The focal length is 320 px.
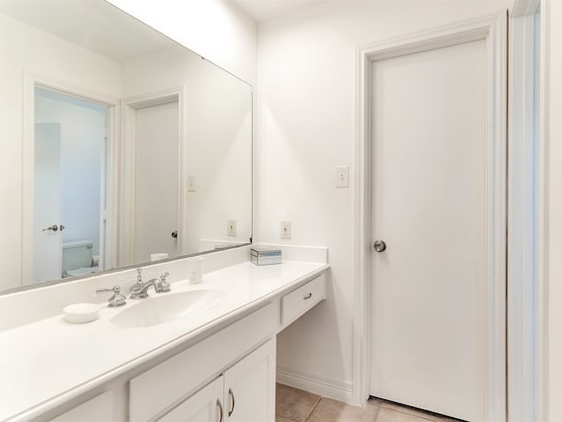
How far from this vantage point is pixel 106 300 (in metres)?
1.18

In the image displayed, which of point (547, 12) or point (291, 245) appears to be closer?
point (547, 12)

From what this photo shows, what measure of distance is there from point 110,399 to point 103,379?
94 millimetres

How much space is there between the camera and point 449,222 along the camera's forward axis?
1649 millimetres

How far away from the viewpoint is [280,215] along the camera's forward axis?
202 centimetres

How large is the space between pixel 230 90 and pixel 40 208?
120 cm

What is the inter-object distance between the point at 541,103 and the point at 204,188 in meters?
1.45

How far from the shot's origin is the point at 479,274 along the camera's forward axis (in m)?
1.59

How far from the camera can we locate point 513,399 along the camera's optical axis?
144 cm

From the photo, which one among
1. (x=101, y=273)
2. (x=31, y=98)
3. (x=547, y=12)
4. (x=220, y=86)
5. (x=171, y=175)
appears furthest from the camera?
(x=220, y=86)

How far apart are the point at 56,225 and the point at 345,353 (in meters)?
1.54

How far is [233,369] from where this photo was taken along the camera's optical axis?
3.64 ft

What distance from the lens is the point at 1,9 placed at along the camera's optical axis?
37.4 inches

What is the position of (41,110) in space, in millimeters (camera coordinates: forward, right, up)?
(1044, -761, 322)

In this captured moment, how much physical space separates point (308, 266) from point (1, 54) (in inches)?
59.3

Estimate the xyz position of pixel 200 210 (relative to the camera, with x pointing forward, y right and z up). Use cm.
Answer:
(171, -42, 1)

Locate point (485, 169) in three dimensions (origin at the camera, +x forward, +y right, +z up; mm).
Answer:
(1546, 1009, 205)

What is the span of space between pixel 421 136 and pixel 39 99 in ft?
5.47

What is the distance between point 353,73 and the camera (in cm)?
179

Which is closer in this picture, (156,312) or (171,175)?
(156,312)

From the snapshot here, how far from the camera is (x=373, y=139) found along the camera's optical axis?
183 cm

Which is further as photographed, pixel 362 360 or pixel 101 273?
pixel 362 360

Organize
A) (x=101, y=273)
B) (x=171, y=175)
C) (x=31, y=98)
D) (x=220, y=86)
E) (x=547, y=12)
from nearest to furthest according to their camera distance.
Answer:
(x=547, y=12) → (x=31, y=98) → (x=101, y=273) → (x=171, y=175) → (x=220, y=86)
